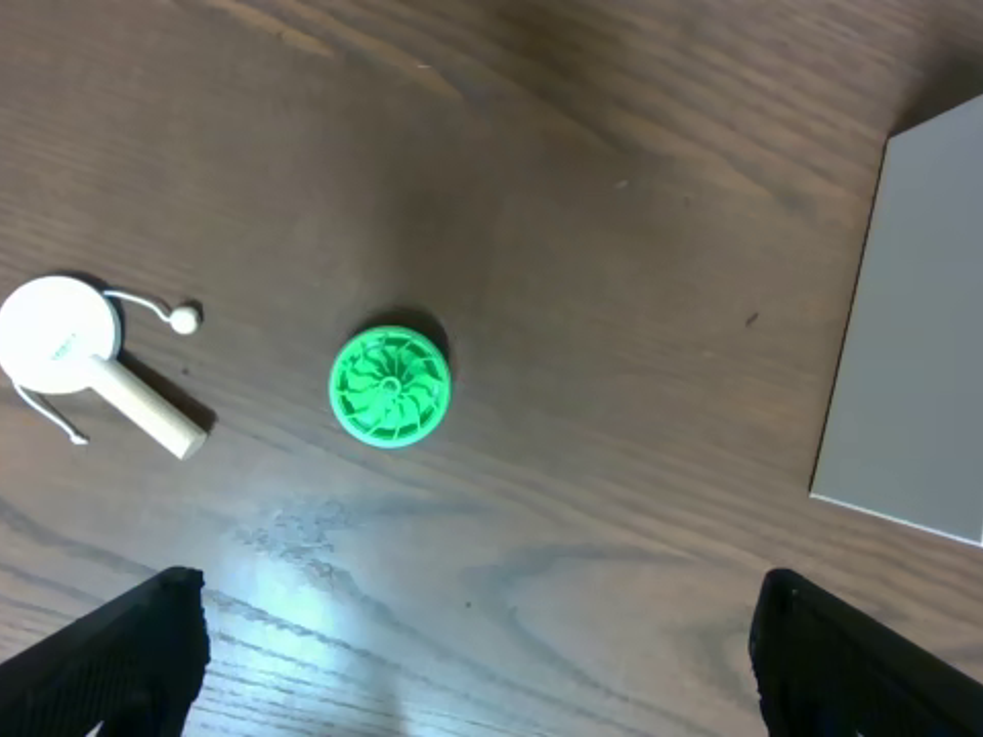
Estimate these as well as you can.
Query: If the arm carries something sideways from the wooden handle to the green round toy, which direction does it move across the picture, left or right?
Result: right
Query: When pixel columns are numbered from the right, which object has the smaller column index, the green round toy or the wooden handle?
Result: the green round toy
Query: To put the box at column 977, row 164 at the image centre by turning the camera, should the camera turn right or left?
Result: right
